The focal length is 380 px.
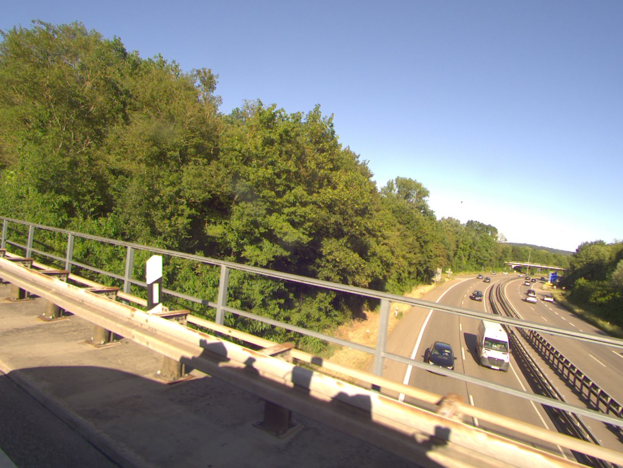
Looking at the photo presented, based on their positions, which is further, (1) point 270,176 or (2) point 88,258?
(1) point 270,176

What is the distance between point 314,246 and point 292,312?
5180mm

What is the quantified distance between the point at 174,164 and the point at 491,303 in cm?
6590

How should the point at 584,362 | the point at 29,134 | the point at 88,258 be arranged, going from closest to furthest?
the point at 88,258, the point at 29,134, the point at 584,362

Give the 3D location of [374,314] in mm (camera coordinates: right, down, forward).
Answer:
(7034, 8600, 42076)

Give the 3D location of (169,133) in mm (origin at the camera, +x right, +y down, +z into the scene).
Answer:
(-6805, -4636, 19031)

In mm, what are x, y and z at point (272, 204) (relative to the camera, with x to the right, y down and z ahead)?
(-1961, -1395, 19578)

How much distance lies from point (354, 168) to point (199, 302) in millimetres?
23746

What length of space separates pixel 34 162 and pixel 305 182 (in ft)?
47.8

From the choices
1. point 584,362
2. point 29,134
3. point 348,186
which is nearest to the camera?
point 29,134

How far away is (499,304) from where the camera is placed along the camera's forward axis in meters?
67.1

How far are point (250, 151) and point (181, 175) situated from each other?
400cm

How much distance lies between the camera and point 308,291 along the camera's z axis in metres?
29.1

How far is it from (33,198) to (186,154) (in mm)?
6380

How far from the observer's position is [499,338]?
28770 millimetres

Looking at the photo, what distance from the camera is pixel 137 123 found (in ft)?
57.9

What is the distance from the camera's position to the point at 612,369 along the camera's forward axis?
30.9 meters

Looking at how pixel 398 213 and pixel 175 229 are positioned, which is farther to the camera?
pixel 398 213

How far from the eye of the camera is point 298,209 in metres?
20.1

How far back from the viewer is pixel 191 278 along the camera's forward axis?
52.9 ft

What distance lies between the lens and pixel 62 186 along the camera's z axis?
1572 centimetres

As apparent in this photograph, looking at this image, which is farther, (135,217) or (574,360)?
(574,360)

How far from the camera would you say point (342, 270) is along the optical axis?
86.6 ft
